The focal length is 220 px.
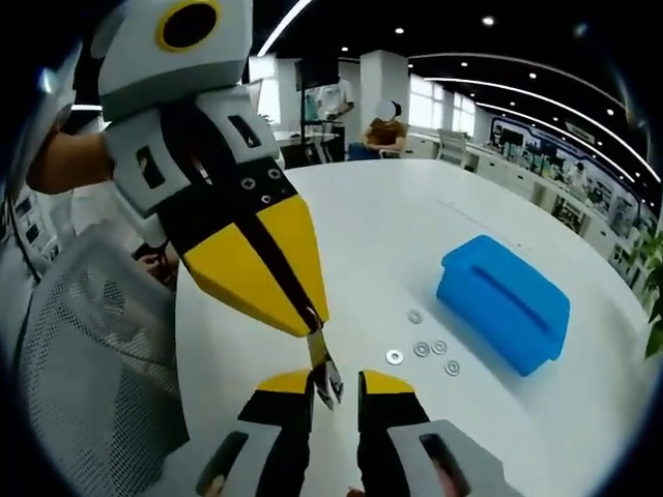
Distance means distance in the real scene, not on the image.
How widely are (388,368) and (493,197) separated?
2.274 feet

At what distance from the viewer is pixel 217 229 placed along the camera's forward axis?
0.064 meters

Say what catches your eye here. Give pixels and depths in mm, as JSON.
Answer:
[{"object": "tweezers", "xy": [326, 376], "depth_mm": 98}, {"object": "washers", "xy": [422, 349], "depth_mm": 187}]

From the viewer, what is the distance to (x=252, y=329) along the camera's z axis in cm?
20.7

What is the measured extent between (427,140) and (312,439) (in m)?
3.180

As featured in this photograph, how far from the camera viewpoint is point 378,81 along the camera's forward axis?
8.638 ft

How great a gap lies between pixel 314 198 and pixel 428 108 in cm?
505.8

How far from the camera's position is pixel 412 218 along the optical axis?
0.396 metres

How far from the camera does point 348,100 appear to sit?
193.6cm

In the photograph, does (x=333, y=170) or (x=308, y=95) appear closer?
(x=333, y=170)

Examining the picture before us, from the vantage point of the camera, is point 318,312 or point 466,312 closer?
point 318,312

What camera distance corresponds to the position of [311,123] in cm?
154.3

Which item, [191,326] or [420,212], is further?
[420,212]

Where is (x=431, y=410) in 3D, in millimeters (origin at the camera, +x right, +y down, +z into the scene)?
(80, 121, 139)

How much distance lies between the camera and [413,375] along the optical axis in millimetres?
167

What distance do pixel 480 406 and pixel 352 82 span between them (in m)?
4.598

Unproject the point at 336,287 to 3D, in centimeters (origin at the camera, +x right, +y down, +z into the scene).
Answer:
(0.2, 2.7, 25.7)

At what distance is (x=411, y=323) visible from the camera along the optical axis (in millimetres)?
212
